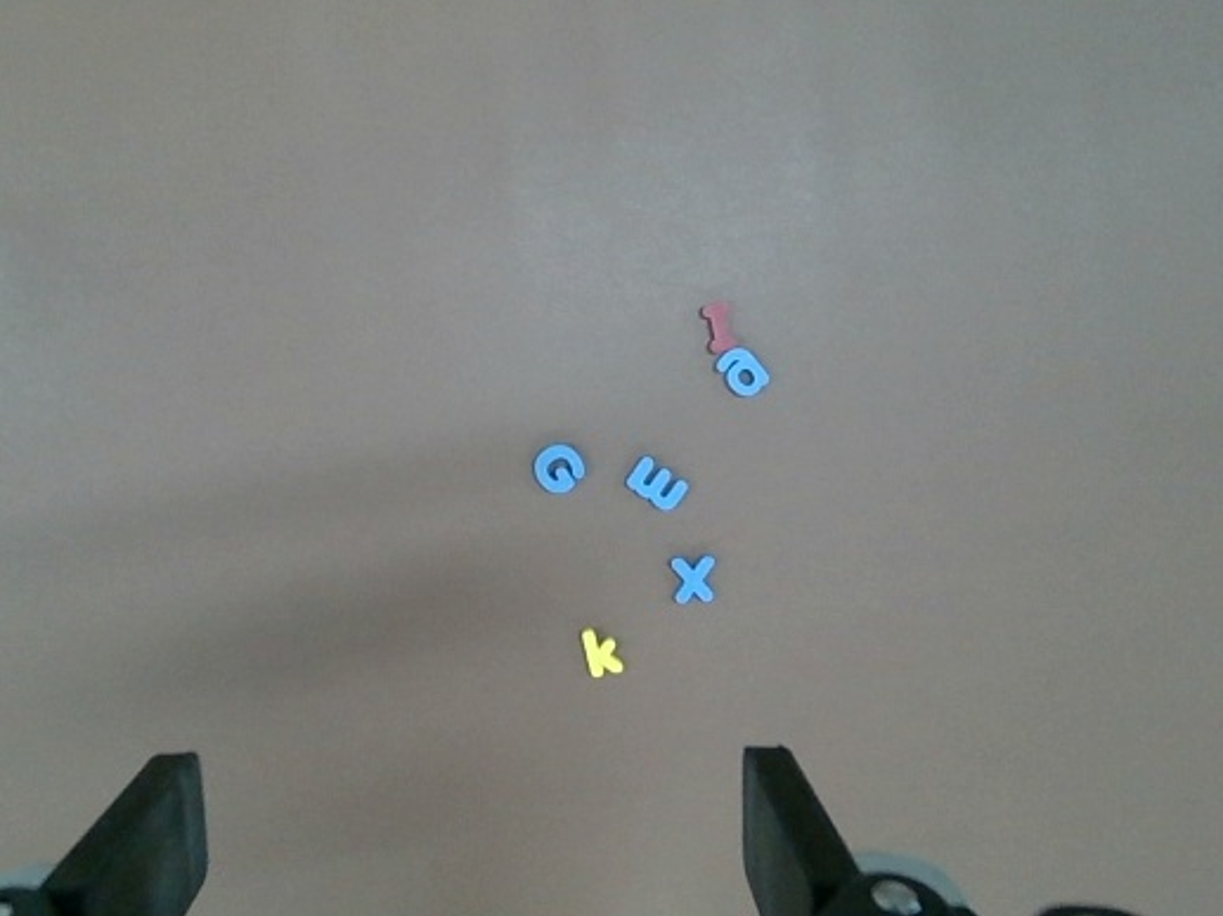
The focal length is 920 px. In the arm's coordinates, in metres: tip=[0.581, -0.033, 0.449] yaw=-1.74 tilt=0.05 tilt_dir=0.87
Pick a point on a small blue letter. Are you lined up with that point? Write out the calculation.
Small blue letter: pixel (559, 462)
Going straight down, the gripper lands at: (539, 457)
Offset right in the image ≈ 0.014 m
Offset up in the image ≈ -0.005 m
Image right, in the arm's axes = (cos(yaw), sin(yaw)) = (cos(-1.74), sin(-1.74)) = (-0.168, -0.986)
Image up, in the arm's axes = (-sin(yaw), cos(yaw)) = (0.986, -0.168)
Move = offset right × image right + offset up × image up = 0.014 × (-0.168, -0.986) + (-0.005) × (0.986, -0.168) = (-0.007, -0.013) m
New position = tip + move = (0.581, -0.033) + (-0.007, -0.013) = (0.574, -0.046) m
Length of the move = √((-0.007)² + (-0.013)²) = 0.015 m
Lined up (within 0.02 m)? 0.015 < 0.02, so yes
